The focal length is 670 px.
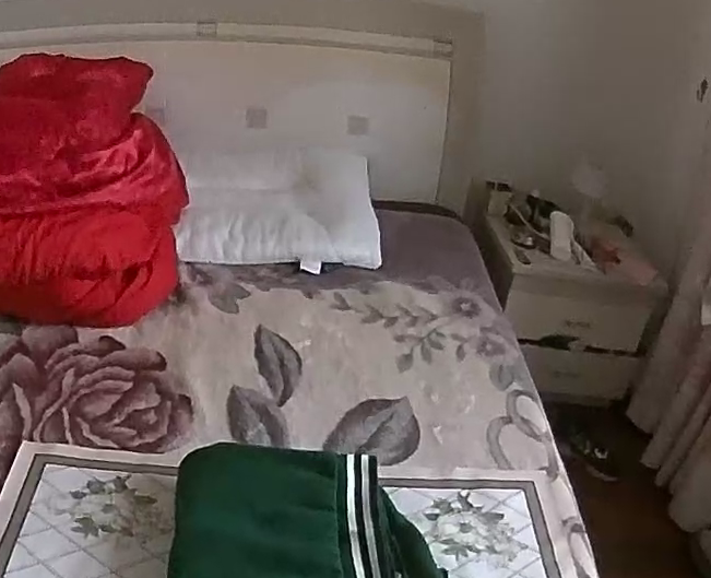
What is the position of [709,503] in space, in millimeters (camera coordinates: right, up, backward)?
(976, -495, -1534)

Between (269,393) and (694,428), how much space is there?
1171 mm

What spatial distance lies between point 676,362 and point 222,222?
4.211 ft

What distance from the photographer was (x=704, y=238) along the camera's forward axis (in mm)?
1545

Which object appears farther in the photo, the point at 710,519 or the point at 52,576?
the point at 710,519

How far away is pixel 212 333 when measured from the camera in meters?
1.25

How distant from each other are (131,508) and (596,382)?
1492mm

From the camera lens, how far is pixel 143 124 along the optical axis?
4.616ft

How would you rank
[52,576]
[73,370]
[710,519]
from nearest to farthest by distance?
1. [52,576]
2. [73,370]
3. [710,519]

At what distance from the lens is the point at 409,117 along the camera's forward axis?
1773 millimetres

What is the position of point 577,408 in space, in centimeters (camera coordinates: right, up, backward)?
(69.4, -33.1, -195.3)

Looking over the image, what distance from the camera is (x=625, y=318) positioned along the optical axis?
1.81 metres

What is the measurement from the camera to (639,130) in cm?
193.6

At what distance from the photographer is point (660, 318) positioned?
1861 millimetres

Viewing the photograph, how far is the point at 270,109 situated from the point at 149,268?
63.9 centimetres

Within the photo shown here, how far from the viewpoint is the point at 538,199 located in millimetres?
1895

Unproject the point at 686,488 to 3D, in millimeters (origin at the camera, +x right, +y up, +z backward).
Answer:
(924, -473, -1590)

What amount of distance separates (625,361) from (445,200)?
707mm

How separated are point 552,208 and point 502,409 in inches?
34.68

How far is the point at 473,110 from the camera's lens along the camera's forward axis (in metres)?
1.79

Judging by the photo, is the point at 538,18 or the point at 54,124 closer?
the point at 54,124

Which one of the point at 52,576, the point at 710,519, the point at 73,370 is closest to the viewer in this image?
the point at 52,576

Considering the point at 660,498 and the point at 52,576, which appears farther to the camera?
the point at 660,498
